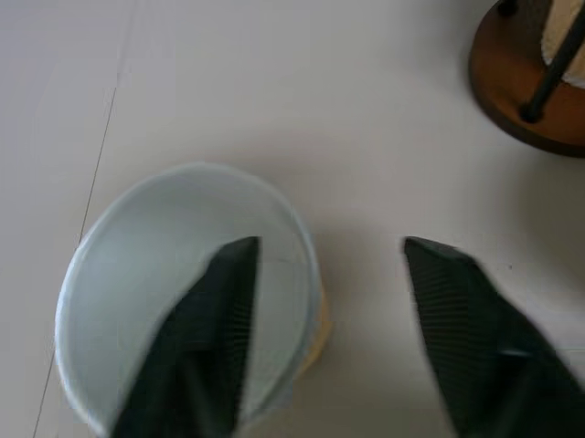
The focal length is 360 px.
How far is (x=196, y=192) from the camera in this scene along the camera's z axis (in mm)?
116

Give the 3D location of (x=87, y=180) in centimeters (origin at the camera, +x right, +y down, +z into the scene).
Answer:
(-13.1, -2.6, 22.8)

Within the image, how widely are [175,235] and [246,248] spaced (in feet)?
0.110

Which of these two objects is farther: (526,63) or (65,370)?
(526,63)

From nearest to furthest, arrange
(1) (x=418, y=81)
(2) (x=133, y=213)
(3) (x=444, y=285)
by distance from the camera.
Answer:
(3) (x=444, y=285)
(2) (x=133, y=213)
(1) (x=418, y=81)

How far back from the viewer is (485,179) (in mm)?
167

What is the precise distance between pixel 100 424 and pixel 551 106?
21.1cm

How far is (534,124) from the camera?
165mm

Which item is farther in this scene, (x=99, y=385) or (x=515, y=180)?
(x=515, y=180)

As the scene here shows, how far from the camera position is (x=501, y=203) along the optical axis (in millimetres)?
162

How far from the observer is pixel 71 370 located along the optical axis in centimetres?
9.1

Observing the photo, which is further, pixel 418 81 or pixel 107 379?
pixel 418 81

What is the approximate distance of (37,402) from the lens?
0.189 metres

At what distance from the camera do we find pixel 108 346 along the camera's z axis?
0.103 meters

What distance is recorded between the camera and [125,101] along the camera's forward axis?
0.239 m

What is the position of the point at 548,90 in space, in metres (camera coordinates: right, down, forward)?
(0.109, -0.055, 0.151)

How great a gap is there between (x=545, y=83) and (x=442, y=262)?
0.401 ft

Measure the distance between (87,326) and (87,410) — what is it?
2.4cm

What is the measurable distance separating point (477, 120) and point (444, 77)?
3.1 cm

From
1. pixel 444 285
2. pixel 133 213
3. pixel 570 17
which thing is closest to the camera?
pixel 444 285

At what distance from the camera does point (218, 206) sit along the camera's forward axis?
0.400 ft

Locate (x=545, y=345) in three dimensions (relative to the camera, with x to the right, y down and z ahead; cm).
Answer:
(4.6, 2.3, 6.5)

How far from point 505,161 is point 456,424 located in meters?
0.136
